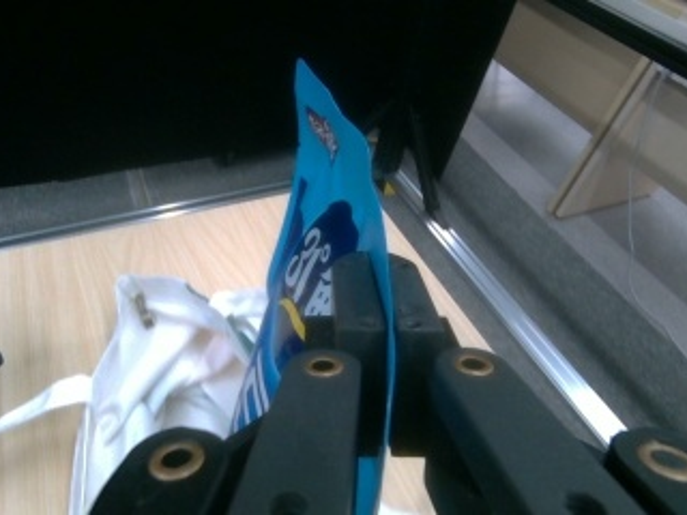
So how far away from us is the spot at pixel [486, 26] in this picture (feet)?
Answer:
4.1 ft
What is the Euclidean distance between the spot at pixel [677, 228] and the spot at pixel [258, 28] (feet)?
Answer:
5.9 ft
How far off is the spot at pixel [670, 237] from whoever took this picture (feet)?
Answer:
6.3 ft
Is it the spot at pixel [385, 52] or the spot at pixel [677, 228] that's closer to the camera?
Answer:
the spot at pixel [385, 52]
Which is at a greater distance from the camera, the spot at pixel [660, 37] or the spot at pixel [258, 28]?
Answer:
the spot at pixel [258, 28]
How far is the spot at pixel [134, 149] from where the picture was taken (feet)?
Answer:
4.5 ft
